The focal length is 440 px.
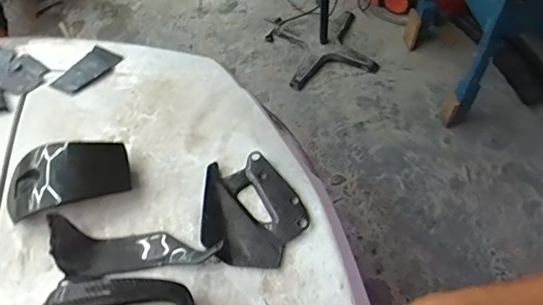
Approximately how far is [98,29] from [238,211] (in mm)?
2294

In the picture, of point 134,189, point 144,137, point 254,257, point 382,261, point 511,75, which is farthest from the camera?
point 511,75

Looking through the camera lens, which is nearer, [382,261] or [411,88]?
[382,261]

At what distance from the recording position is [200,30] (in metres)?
2.44

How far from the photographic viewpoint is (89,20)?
8.396 feet

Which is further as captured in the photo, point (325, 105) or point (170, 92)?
point (325, 105)

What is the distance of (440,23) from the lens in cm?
212.9

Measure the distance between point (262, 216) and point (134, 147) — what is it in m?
0.27

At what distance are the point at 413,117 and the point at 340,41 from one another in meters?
0.57

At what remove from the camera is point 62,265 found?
1.968ft

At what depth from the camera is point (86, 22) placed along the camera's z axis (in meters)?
2.55

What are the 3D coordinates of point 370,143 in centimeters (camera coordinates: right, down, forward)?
(42.6, -3.8, 188.7)

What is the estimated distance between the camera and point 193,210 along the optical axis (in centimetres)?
67.6

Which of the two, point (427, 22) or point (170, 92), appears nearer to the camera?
point (170, 92)

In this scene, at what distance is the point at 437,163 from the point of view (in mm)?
1798

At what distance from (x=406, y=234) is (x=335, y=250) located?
3.642 feet

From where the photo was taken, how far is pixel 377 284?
1.52 metres

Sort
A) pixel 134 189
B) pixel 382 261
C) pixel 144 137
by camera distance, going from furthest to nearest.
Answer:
pixel 382 261 → pixel 144 137 → pixel 134 189

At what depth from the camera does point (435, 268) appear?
148.8cm

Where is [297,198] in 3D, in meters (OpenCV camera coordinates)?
(0.039, 0.069, 0.664)

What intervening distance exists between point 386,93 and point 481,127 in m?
0.43

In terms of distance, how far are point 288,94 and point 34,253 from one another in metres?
1.56

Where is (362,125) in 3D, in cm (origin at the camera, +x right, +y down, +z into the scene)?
(40.2, -12.2, 194.8)
